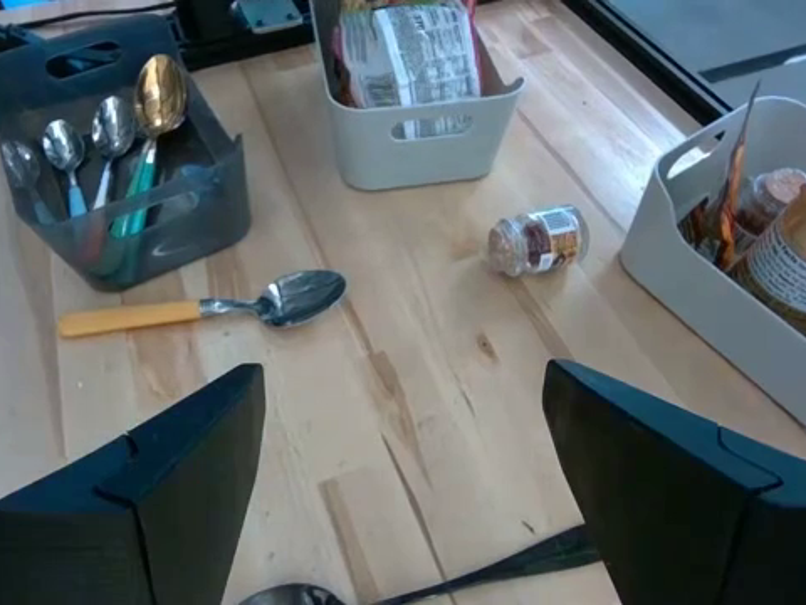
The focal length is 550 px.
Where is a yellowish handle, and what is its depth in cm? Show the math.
Location: (120, 318)
Edges: (58, 327), (198, 309)
Span in pixels = √((198 − 58)² + (327 − 309)²) = 141 px
Real span ≈ 9.2 cm
Depth = focal length × real span / span in pixels = 550 × 9.2 / 141 = 35.9 cm
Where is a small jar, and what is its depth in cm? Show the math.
Location: (538, 241)
Edges: (490, 252), (586, 231)
Span in pixels = √((586 − 490)² + (252 − 231)²) = 98 px
Real span ≈ 6.3 cm
Depth = focal length × real span / span in pixels = 550 × 6.3 / 98 = 35.4 cm
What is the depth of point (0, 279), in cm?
38.3
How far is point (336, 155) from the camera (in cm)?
42.2
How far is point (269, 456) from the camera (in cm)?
31.2
